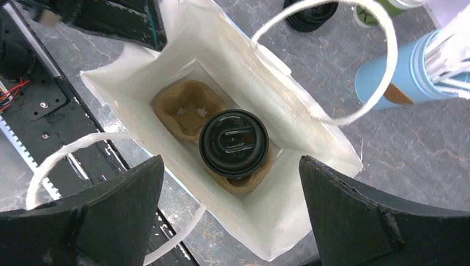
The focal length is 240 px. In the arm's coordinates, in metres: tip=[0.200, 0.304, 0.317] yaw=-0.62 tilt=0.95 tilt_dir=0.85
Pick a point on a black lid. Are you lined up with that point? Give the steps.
Black lid: pixel (234, 141)
Going straight down, the gripper lands at: (215, 154)
Offset right in the picture ≈ 0.023 m
Offset up in the picture ≈ 0.016 m
Picture right, in the arm's axes = (cos(yaw), sin(yaw)) = (cos(-0.62), sin(-0.62)) = (0.814, -0.581)
Picture up, in the arm's axes = (-sin(yaw), cos(yaw)) = (0.581, 0.814)
Move = offset right · picture right + offset up · picture up = 0.023 · (0.814, -0.581) + 0.016 · (0.581, 0.814) = (0.028, 0.000) m
Target = tip + move = (0.200, 0.304) + (0.028, 0.000) = (0.228, 0.304) m
Length of the move = √(0.028² + 0.000²) = 0.028 m
Lined up (within 0.02 m)? 0.028 ≥ 0.02, so no
